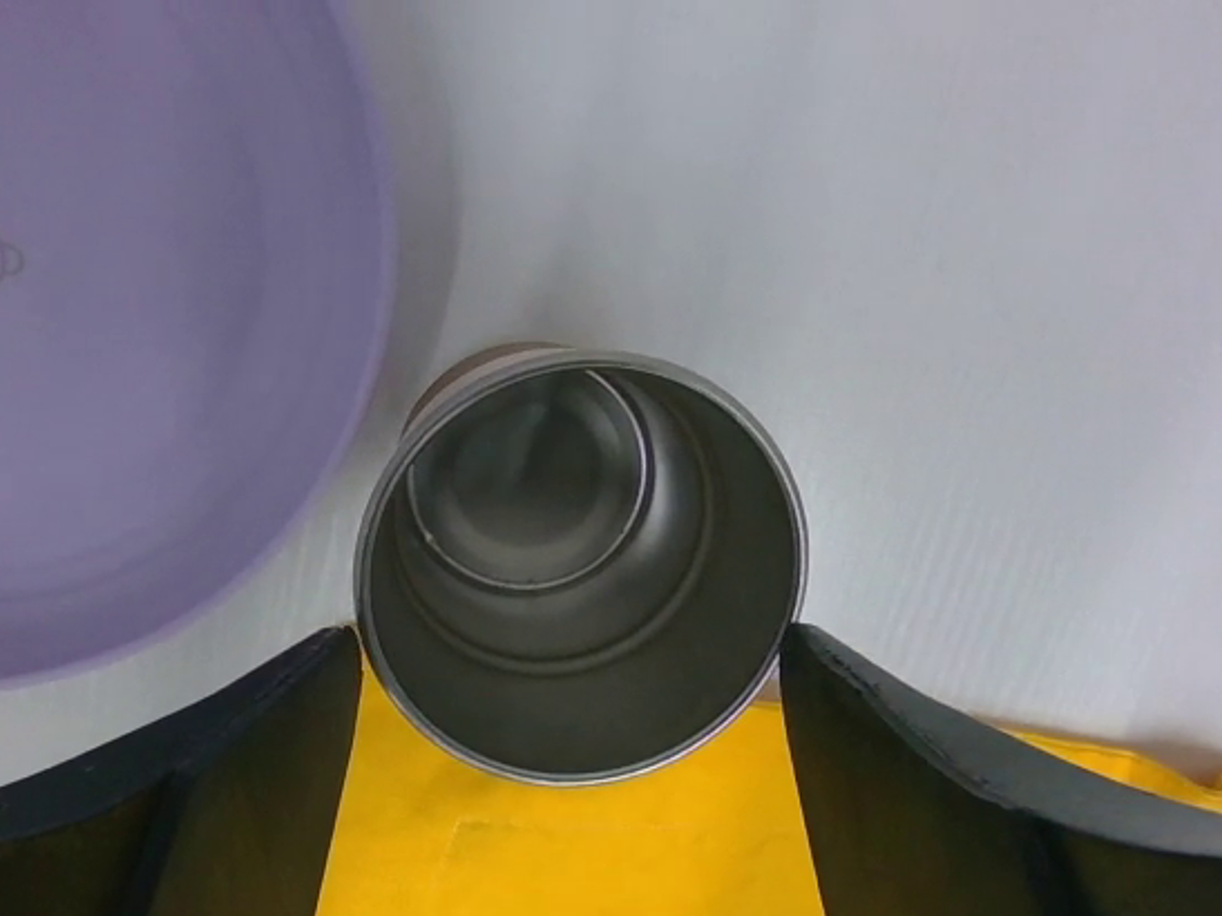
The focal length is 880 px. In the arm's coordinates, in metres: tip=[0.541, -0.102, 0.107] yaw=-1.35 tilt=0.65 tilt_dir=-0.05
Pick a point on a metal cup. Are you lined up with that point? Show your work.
Metal cup: at (581, 552)
Where the gripper would land, going straight down: (527, 572)
Error right in the picture ~ 0.012 m
Error up in the picture ~ 0.003 m
Picture right, in the arm's axes = (cos(yaw), sin(yaw)) = (cos(-1.35), sin(-1.35)) = (0.219, -0.976)
Picture up, in the arm's axes = (-sin(yaw), cos(yaw)) = (0.976, 0.219)
Move = error right * picture right + error up * picture up = 0.012 * (0.219, -0.976) + 0.003 * (0.976, 0.219) = (0.006, -0.011) m
New position = tip + move = (0.541, -0.102) + (0.006, -0.011) = (0.547, -0.113) m
Length of the move = sqrt(0.006**2 + (-0.011)**2) = 0.013 m
Lined up (within 0.02 m)? 0.013 < 0.02, so yes
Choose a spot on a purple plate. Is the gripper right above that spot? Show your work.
Purple plate: at (115, 206)
Where the gripper would land, going straight down: (527, 572)
Error right in the picture ~ -0.085 m
Error up in the picture ~ 0.079 m
Picture right, in the arm's axes = (cos(yaw), sin(yaw)) = (cos(-1.35), sin(-1.35)) = (0.219, -0.976)
Picture up, in the arm's axes = (-sin(yaw), cos(yaw)) = (0.976, 0.219)
Move = error right * picture right + error up * picture up = -0.085 * (0.219, -0.976) + 0.079 * (0.976, 0.219) = (0.058, 0.100) m
New position = tip + move = (0.541, -0.102) + (0.058, 0.100) = (0.599, -0.002) m
Length of the move = sqrt(0.058**2 + 0.100**2) = 0.116 m
Lined up (within 0.02 m)? 0.116 >= 0.02, so no
